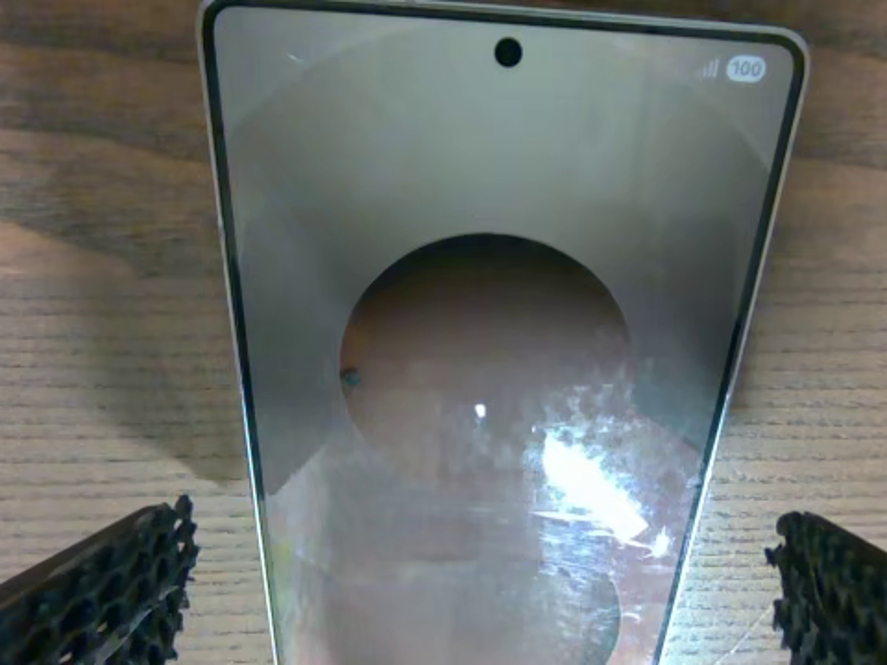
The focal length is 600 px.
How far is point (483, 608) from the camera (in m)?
0.121
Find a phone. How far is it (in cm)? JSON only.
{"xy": [499, 167], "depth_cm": 8.6}
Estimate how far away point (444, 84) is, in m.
0.081
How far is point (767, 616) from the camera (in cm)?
13.1
